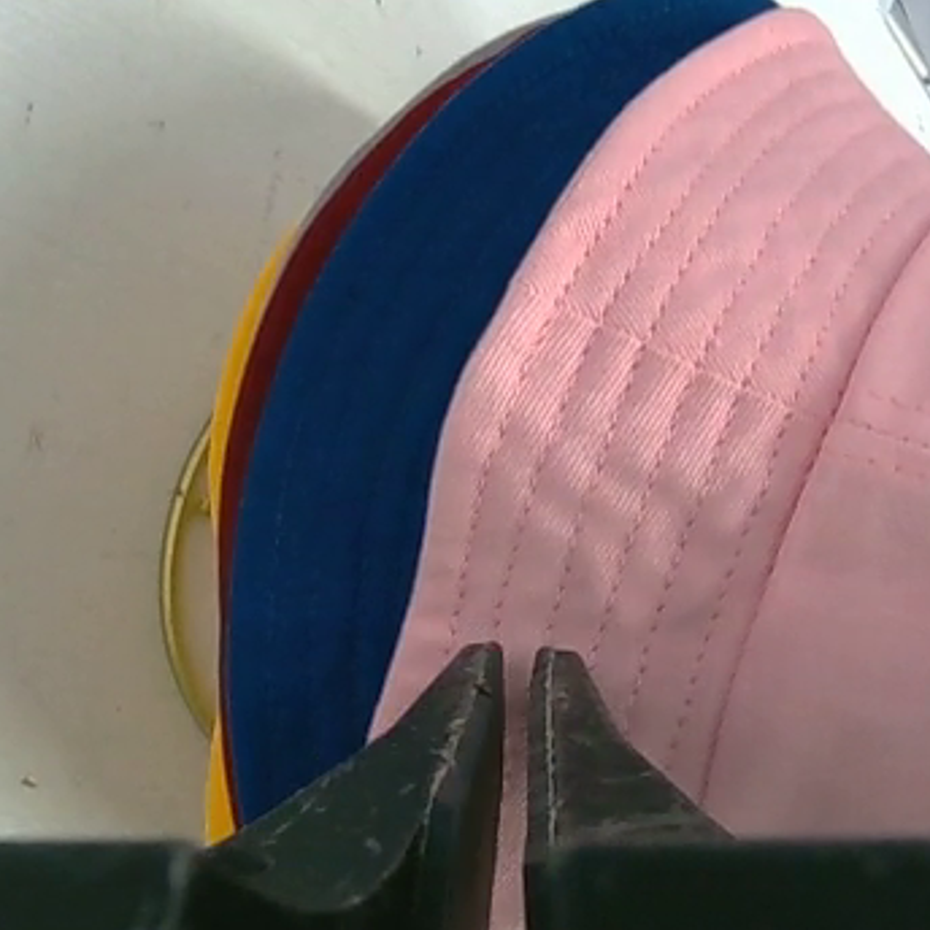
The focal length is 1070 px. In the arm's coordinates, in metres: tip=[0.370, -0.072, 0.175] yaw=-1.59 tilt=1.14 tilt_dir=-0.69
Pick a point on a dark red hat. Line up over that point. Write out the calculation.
Dark red hat: at (263, 377)
Spot straight below the gripper: (519, 673)
Gap right in the image: about -0.007 m
Gap up in the image: about 0.043 m
Image right, in the arm's axes = (cos(yaw), sin(yaw)) = (cos(-1.59), sin(-1.59)) = (-0.019, -1.000)
Image up, in the arm's axes = (-sin(yaw), cos(yaw)) = (1.000, -0.019)
Move = gap right * image right + gap up * image up = -0.007 * (-0.019, -1.000) + 0.043 * (1.000, -0.019) = (0.043, 0.006) m
Goal = tip + move = (0.370, -0.072) + (0.043, 0.006) = (0.413, -0.066) m
Length of the move = sqrt(0.043^2 + 0.006^2) = 0.043 m
Lined up already (within 0.02 m)? 0.043 >= 0.02, so no
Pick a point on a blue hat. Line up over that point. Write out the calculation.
Blue hat: at (390, 385)
Spot straight below the gripper: (519, 673)
Gap right in the image: about 0.000 m
Gap up in the image: about 0.041 m
Image right, in the arm's axes = (cos(yaw), sin(yaw)) = (cos(-1.59), sin(-1.59)) = (-0.019, -1.000)
Image up, in the arm's axes = (-sin(yaw), cos(yaw)) = (1.000, -0.019)
Move = gap right * image right + gap up * image up = 0.000 * (-0.019, -1.000) + 0.041 * (1.000, -0.019) = (0.041, -0.001) m
Goal = tip + move = (0.370, -0.072) + (0.041, -0.001) = (0.411, -0.073) m
Length of the move = sqrt(0.041^2 + (-0.001)^2) = 0.041 m
Lined up already (within 0.02 m)? 0.041 >= 0.02, so no
